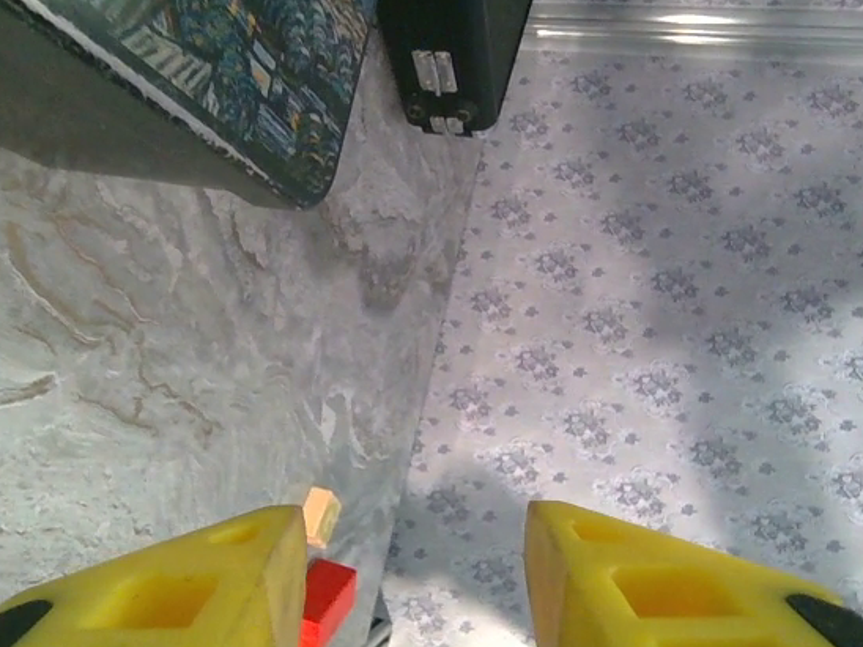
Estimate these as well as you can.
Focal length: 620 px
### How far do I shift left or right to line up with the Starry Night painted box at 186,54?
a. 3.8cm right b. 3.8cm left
b

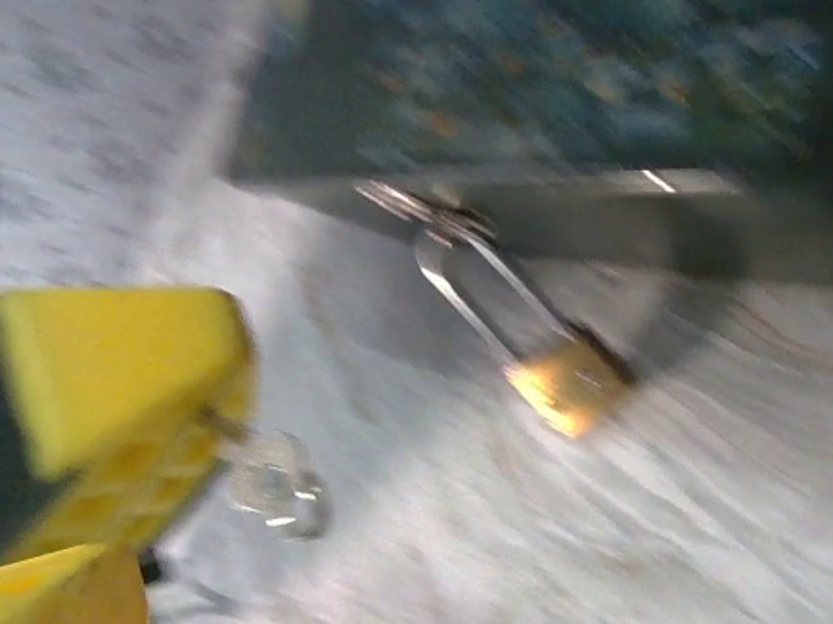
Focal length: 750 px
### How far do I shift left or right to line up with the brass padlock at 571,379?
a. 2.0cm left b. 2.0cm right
b

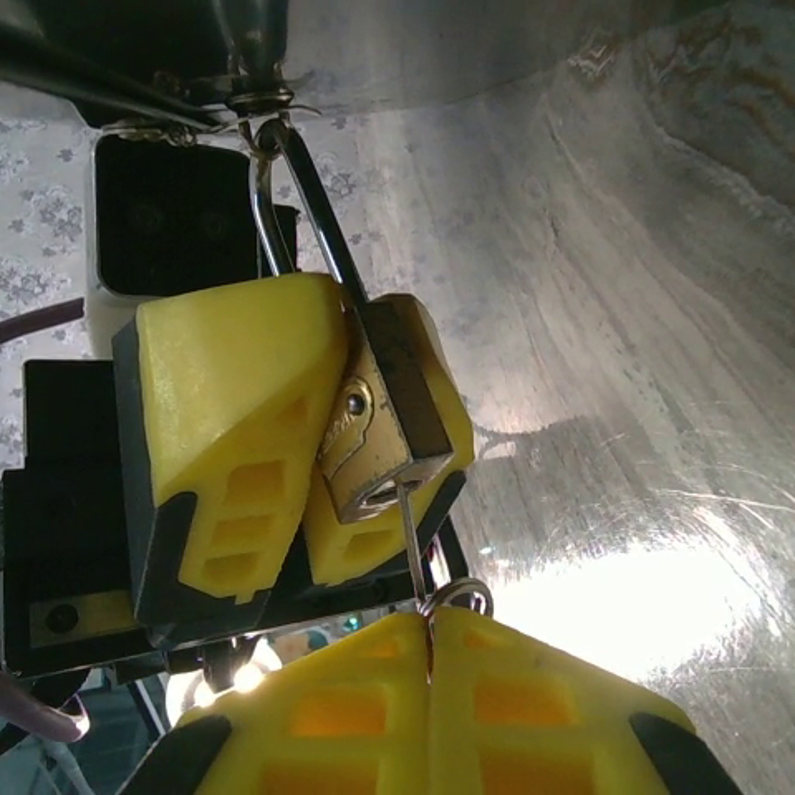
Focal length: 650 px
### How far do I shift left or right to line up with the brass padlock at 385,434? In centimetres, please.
0.6cm left

